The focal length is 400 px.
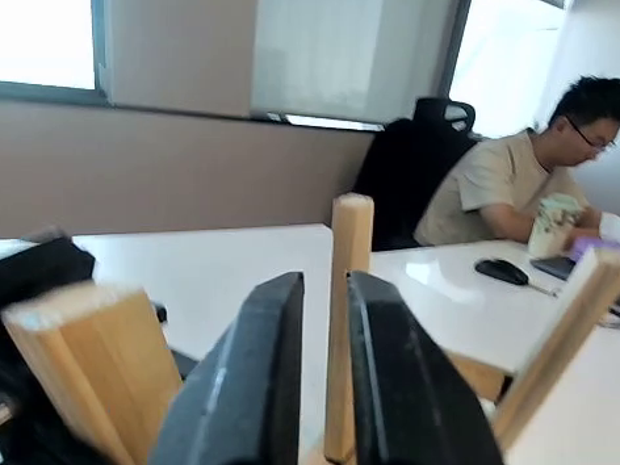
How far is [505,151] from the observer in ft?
3.82

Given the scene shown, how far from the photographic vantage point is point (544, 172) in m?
1.17

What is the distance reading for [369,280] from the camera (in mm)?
88

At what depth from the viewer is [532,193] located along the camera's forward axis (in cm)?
115.2

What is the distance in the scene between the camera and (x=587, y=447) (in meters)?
0.36

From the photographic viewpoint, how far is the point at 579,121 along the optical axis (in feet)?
3.44

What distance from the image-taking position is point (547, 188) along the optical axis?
1.16 metres

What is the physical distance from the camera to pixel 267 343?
0.07 metres

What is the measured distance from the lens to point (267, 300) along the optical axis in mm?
80
